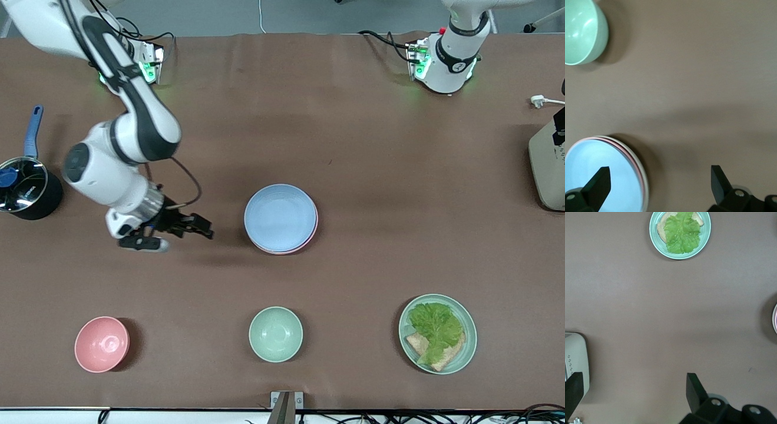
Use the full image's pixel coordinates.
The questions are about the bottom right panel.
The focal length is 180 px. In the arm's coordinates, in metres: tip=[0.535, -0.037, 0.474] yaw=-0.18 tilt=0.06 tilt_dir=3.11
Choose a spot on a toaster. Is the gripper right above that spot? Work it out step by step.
Toaster: at (572, 356)
Going straight down, the gripper lands at: (650, 322)
Offset right in the image ~ -0.237 m
Offset up in the image ~ -0.091 m
Image right, in the arm's axes = (cos(yaw), sin(yaw)) = (cos(-0.18), sin(-0.18)) = (0.984, -0.179)
Image up, in the arm's axes = (-sin(yaw), cos(yaw)) = (0.179, 0.984)
Move = offset right * image right + offset up * image up = -0.237 * (0.984, -0.179) + (-0.091) * (0.179, 0.984) = (-0.249, -0.047) m
New position = tip + move = (0.535, -0.037) + (-0.249, -0.047) = (0.286, -0.084) m
Length of the move = sqrt((-0.249)**2 + (-0.047)**2) = 0.253 m
Lined up (within 0.02 m)? 0.253 >= 0.02, so no
